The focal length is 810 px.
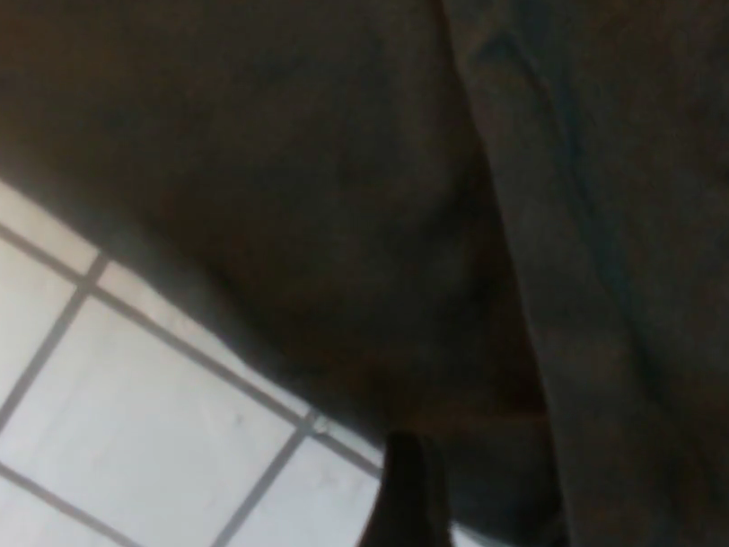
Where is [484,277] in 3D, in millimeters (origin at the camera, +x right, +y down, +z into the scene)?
(22, 1, 149)

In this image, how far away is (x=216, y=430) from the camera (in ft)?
0.516

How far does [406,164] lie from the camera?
144mm

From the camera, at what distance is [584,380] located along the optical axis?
0.148 meters

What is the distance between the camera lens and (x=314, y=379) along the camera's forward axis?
15.0 centimetres

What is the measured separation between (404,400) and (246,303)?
0.034 meters

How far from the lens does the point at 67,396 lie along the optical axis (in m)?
0.155

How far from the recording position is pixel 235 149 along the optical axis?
0.142m

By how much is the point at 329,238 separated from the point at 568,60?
0.168ft

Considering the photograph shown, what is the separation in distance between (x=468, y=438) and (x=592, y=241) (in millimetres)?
42

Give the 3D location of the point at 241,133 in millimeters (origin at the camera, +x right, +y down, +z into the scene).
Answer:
(-21, -24, 141)

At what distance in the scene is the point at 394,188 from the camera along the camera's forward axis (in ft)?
0.473

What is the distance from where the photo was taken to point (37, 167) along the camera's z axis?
0.141m

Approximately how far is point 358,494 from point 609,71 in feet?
0.300

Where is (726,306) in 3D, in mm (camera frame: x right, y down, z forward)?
(65, 6, 149)

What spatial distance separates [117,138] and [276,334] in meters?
0.044

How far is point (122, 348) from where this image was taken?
15.3 centimetres

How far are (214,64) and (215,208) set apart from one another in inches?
0.97
